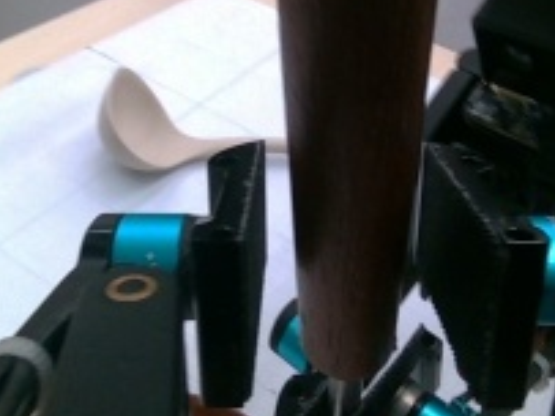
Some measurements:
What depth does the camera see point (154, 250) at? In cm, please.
7.8
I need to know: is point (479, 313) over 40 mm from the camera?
yes
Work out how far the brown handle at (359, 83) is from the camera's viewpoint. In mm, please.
72
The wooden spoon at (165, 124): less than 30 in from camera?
yes
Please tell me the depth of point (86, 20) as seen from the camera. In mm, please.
600
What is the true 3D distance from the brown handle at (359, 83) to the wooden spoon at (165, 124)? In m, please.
0.400
